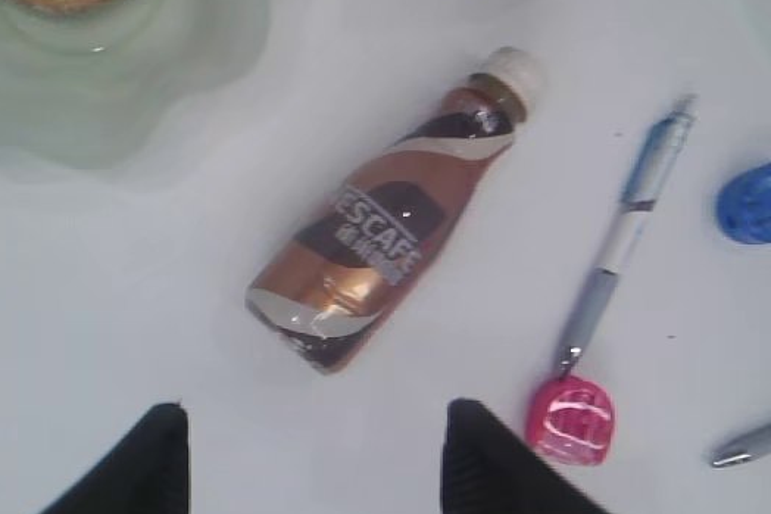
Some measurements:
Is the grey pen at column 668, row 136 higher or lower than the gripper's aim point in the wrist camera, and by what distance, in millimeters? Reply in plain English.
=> In the gripper frame, the vertical correction needed to align with the grey pen at column 668, row 136 is 4 mm up.
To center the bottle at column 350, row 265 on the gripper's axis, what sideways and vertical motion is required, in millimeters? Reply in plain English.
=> To center the bottle at column 350, row 265 on the tool axis, the gripper moves 17 mm right and 37 mm down.
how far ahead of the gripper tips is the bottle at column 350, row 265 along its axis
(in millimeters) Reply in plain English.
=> Ignoring sideways offset, the bottle at column 350, row 265 is ahead of the fingertips along the tool axis by 181 mm.
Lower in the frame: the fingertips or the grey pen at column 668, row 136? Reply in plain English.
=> In the frame, the fingertips appear lower than the grey pen at column 668, row 136.
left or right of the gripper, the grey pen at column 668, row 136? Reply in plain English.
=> In this image, the grey pen at column 668, row 136 sits on the gripper's right.
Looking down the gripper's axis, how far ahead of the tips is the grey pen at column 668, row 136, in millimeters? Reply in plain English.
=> Along the gripper's pointing direction, the grey pen at column 668, row 136 lies ahead of the fingertips by 249 mm.
